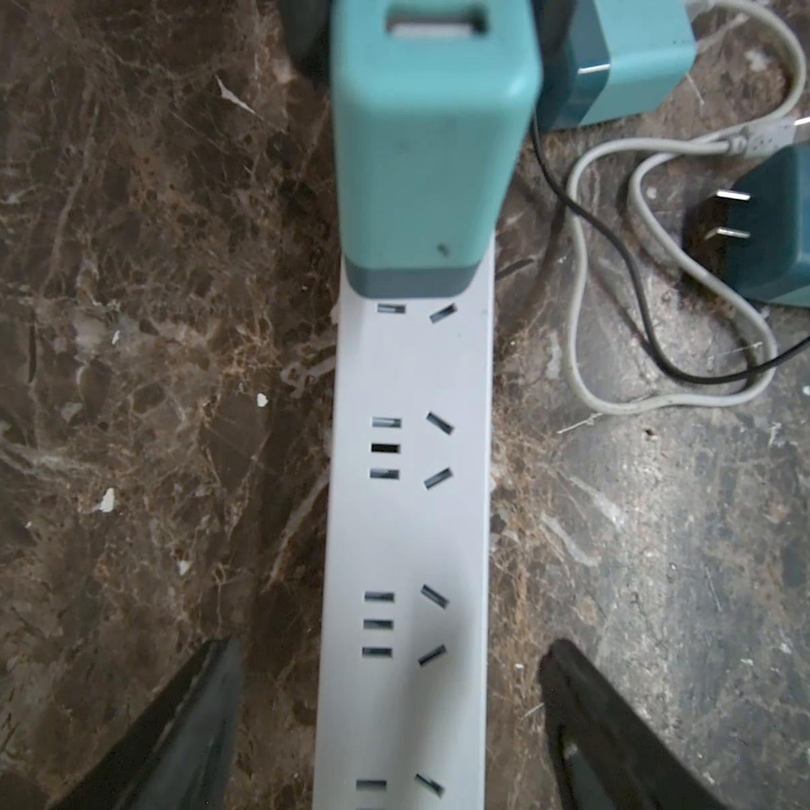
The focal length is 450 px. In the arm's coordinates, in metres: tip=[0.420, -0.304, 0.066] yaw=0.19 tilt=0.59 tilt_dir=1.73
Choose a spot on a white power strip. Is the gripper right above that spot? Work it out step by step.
White power strip: at (404, 609)
Where the gripper would land: (386, 625)
Error right in the picture ≈ 0.004 m
Error up in the picture ≈ 0.004 m
Picture right, in the arm's axes = (cos(yaw), sin(yaw)) = (cos(0.19), sin(0.19)) = (0.982, 0.189)
Picture up, in the arm's axes = (-sin(yaw), cos(yaw)) = (-0.189, 0.982)
Move = error right × picture right + error up × picture up = 0.004 × (0.982, 0.189) + 0.004 × (-0.189, 0.982) = (0.003, 0.005) m
Target = tip + move = (0.420, -0.304) + (0.003, 0.005) = (0.423, -0.299) m
Length of the move = √(0.003² + 0.005²) = 0.006 m
Lined up (within 0.02 m)? 0.006 < 0.02, so yes
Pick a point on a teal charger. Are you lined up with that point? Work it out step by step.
Teal charger: at (436, 65)
Where the gripper would land: (386, 625)
Error right in the picture ≈ 0.004 m
Error up in the picture ≈ 0.082 m
Picture right, in the arm's axes = (cos(yaw), sin(yaw)) = (cos(0.19), sin(0.19)) = (0.982, 0.189)
Picture up, in the arm's axes = (-sin(yaw), cos(yaw)) = (-0.189, 0.982)
Move = error right × picture right + error up × picture up = 0.004 × (0.982, 0.189) + 0.082 × (-0.189, 0.982) = (-0.012, 0.081) m
Target = tip + move = (0.420, -0.304) + (-0.012, 0.081) = (0.408, -0.223) m
Length of the move = √((-0.012)² + 0.081²) = 0.082 m
Lined up (within 0.02 m)? 0.082 ≥ 0.02, so no
